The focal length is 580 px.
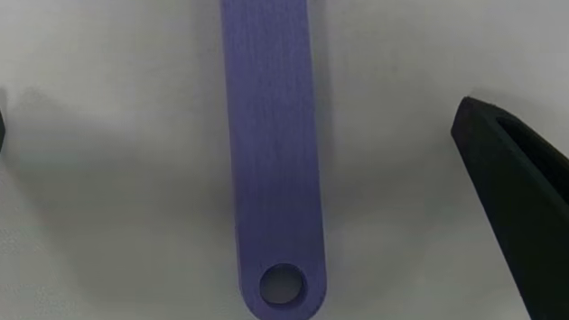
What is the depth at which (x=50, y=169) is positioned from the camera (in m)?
0.12

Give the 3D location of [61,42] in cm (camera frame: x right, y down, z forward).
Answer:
(-4.9, -2.6, 12.2)

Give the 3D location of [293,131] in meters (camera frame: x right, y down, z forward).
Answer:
(0.001, -0.006, 0.123)

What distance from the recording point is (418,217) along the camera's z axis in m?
0.13

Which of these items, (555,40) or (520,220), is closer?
(520,220)

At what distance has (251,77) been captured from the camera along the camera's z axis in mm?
122

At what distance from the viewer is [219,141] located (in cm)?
12.7

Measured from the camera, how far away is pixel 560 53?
5.50 inches

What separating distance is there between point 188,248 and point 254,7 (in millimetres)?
53

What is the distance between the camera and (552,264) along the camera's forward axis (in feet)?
0.32

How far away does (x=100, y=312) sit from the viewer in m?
0.12

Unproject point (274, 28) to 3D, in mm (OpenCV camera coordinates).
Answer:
(-3, -28, 122)

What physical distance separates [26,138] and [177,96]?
0.04 m

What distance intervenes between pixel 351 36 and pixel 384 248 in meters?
0.05

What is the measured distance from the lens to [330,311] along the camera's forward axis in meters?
0.13

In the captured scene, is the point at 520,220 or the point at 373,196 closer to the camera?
the point at 520,220

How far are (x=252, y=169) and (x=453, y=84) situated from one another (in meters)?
0.05

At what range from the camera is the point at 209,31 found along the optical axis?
5.02 inches

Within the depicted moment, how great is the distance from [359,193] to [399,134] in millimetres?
16
